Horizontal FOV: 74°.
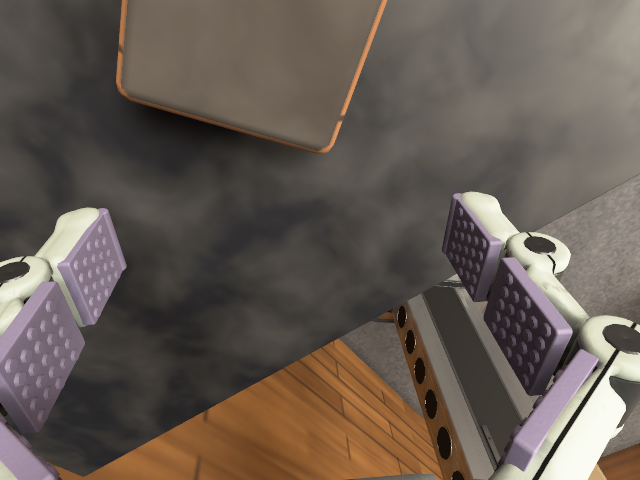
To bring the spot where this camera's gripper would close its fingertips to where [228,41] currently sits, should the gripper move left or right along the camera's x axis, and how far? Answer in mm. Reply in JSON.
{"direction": "left", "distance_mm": 18}

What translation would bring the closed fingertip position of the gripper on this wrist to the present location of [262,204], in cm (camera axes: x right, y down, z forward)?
(-1.7, -1.3, 6.7)

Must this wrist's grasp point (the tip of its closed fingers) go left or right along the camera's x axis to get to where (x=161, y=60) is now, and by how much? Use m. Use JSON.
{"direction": "left", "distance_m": 0.041}

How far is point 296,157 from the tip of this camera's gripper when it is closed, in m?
0.06

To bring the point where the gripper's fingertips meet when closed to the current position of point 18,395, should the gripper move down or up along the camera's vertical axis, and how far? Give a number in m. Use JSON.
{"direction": "down", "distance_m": 0.035}

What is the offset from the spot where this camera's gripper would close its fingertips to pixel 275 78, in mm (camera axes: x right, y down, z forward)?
(-4, -51, 5)

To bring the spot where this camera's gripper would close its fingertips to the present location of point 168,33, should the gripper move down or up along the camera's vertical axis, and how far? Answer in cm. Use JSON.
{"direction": "up", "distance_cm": 6.1}

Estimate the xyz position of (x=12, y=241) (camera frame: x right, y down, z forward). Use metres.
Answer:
(-0.149, 0.001, 0.207)

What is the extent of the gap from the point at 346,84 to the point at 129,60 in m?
0.07

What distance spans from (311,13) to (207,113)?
0.05m

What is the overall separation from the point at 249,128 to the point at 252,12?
0.123 ft

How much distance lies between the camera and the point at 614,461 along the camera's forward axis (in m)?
2.32

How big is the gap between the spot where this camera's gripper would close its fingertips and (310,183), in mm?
67

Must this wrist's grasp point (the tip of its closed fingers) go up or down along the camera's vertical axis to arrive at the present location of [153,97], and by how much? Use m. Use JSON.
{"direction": "up", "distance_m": 0.045}

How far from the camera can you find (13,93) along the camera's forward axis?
0.554ft

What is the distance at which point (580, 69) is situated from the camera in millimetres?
182

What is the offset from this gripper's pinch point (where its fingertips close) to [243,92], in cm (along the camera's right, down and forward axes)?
(-1.5, -4.7, 0.7)

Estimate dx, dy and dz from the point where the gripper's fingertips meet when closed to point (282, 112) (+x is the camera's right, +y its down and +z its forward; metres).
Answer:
(-0.002, -0.042, 0.012)

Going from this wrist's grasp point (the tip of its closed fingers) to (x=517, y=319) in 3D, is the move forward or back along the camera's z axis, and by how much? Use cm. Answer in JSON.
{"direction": "back", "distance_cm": 3.8}

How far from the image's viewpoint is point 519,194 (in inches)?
8.49
